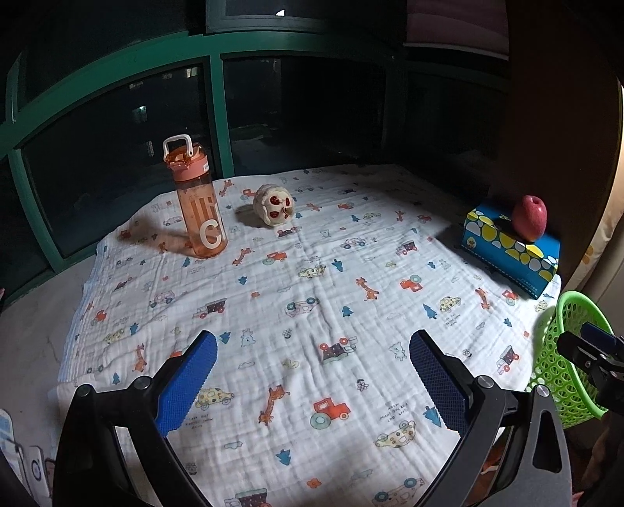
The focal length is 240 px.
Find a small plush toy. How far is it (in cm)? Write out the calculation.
Position in the image: (273, 204)
Endpoints: (259, 216), (288, 191)
Apparent size = sqrt((288 - 259)**2 + (216 - 191)**2) = 38 px
Physical size ~ 8.0 cm
Distance = focal length * physical size / apparent size = 240 * 8.0 / 38 = 50.5 cm
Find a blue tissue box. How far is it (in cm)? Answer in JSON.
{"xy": [495, 226], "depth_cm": 36.0}
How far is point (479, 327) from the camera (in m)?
0.29
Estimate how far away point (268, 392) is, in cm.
24.8
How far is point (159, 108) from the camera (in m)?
0.41
